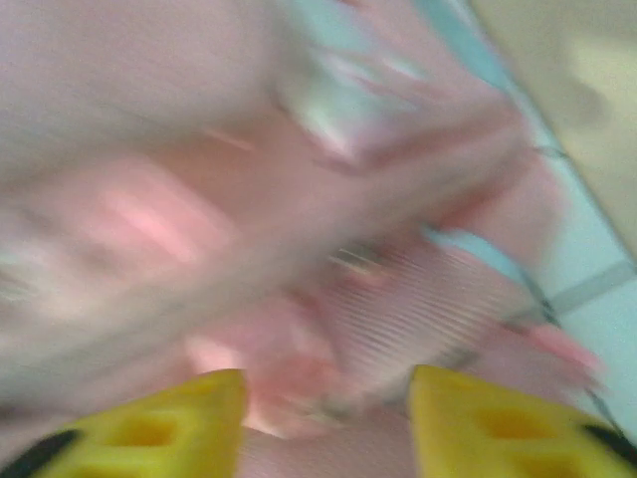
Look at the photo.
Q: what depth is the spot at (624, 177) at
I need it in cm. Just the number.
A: 27.4
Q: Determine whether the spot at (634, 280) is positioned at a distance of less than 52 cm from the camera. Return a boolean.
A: True
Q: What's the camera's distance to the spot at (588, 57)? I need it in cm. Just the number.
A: 27.7
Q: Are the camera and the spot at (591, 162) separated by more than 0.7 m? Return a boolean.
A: False
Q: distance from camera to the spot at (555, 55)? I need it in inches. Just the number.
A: 11.6
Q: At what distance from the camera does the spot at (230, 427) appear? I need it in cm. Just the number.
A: 8.3
